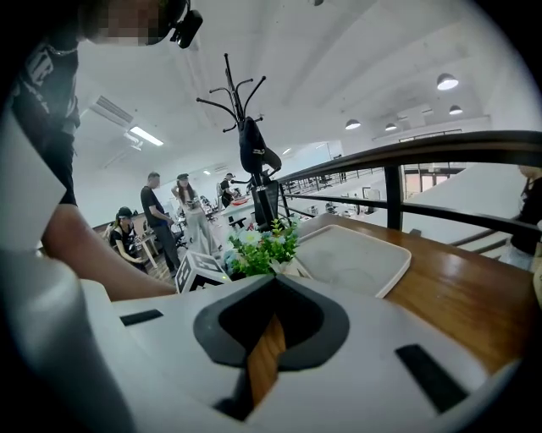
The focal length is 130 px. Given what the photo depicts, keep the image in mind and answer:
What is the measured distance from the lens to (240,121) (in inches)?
21.55

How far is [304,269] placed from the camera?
316 mm

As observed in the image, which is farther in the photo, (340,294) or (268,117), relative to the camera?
(268,117)

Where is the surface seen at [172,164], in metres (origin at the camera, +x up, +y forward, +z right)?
(1.604, 3.418, -3.389)

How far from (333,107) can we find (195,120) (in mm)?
4338

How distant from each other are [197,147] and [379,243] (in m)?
4.683

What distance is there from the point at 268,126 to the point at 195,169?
277.9 centimetres

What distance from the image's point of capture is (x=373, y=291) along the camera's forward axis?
18.5cm

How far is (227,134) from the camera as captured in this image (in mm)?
3492

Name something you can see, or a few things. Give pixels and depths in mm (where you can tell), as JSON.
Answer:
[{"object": "potted flower", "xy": [262, 247]}, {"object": "tray", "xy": [351, 258], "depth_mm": 294}]

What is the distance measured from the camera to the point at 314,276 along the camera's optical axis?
0.283m

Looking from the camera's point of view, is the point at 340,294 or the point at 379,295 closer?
the point at 340,294

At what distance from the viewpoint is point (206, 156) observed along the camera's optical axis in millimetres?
3680

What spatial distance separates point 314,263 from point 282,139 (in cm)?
438.4

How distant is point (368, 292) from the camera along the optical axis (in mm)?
188

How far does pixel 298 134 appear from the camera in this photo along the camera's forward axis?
12.723 feet

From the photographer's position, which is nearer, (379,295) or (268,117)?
(379,295)

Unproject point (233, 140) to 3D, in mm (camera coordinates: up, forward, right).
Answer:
(2302, 3660, -1324)
